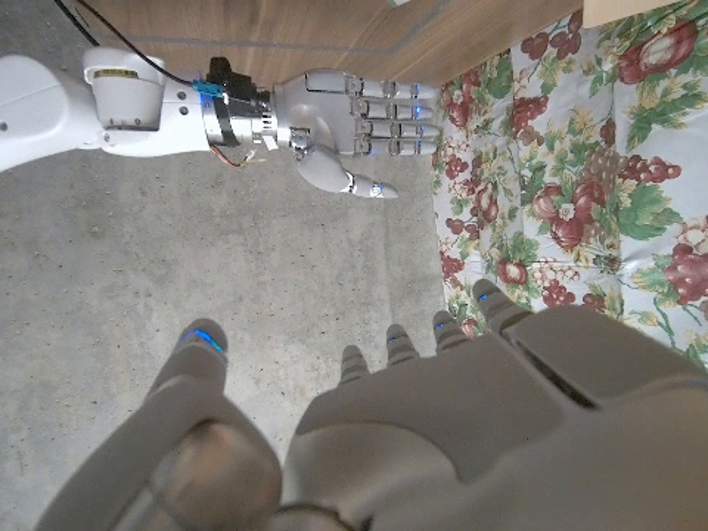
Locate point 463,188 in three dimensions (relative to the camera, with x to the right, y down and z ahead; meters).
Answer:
(0.305, -0.196, 0.914)

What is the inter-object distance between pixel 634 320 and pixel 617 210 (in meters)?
0.17

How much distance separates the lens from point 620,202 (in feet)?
1.78

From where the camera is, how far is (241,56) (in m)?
0.58

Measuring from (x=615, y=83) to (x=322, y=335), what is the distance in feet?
2.58

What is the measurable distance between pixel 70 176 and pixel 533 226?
96.3cm

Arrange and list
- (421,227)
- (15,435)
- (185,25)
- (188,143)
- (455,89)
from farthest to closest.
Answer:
(421,227) > (455,89) > (15,435) > (185,25) > (188,143)

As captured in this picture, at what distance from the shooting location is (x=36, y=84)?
0.28m

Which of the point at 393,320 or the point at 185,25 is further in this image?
the point at 393,320

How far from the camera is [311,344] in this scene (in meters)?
0.91

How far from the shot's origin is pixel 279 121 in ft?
1.08

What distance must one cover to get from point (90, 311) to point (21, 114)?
0.55 metres

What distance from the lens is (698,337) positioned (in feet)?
1.60

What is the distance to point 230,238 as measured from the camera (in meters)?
0.79

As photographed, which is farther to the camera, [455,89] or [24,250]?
[455,89]

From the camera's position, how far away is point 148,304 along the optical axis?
0.74 meters

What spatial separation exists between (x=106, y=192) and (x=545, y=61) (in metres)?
0.91

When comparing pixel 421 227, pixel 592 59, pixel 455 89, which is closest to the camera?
pixel 592 59

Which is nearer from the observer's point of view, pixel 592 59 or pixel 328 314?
pixel 592 59

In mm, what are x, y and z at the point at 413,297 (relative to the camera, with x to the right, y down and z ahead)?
(188, 93, 1026)

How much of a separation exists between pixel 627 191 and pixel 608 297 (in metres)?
0.18

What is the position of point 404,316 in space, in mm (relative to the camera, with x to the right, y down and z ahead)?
(160, 149, 1024)

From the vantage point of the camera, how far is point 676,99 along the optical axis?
1.532 ft
